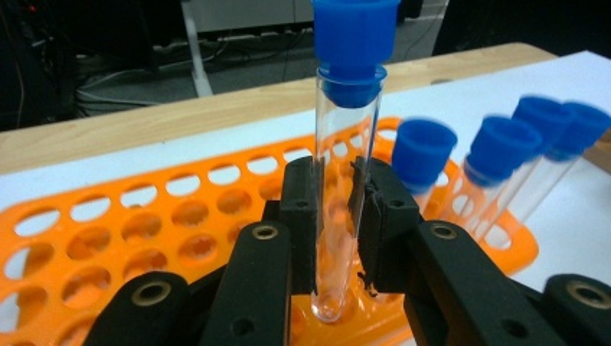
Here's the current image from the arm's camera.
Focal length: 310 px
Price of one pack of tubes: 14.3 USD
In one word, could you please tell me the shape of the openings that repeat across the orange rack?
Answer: Round
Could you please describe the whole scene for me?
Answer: A black gripper is holding a clear, capped tube upright over an orange rack with rows of holes. More tubes with blue caps stand at the right side of the rack, which rests on a white surface with a wooden edge behind it. In the background there is a dark floor area with some cables.
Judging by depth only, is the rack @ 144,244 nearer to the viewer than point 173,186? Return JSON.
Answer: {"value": true}
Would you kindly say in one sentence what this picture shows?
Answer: It shows a black gripper holding a clear tube with a blue cap above an orange rack, with several similar tubes nearby.
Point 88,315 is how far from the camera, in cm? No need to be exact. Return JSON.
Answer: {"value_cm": 12}
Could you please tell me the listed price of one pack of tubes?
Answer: 14.3 USD
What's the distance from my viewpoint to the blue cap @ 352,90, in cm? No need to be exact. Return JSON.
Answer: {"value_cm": 5}
